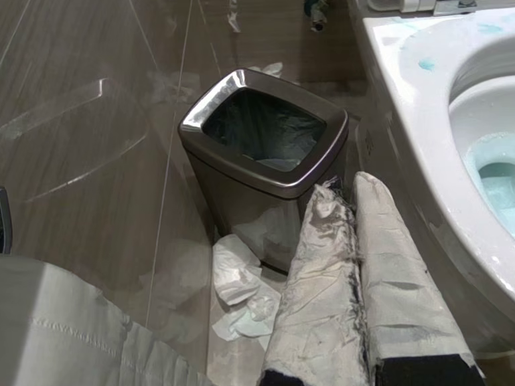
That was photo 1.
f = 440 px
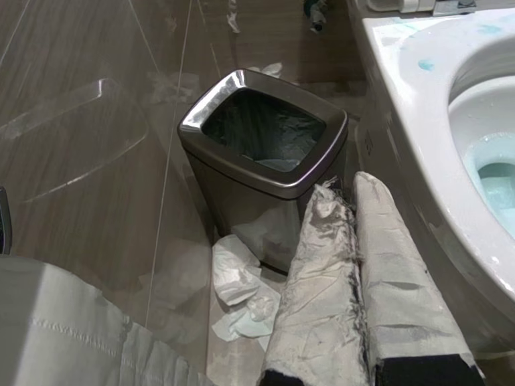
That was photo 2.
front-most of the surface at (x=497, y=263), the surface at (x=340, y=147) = surface at (x=497, y=263)
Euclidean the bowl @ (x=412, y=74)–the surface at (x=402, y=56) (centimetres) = 3.3
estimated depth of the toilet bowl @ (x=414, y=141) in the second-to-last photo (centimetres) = 45.2
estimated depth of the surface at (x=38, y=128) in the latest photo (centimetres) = 33.8
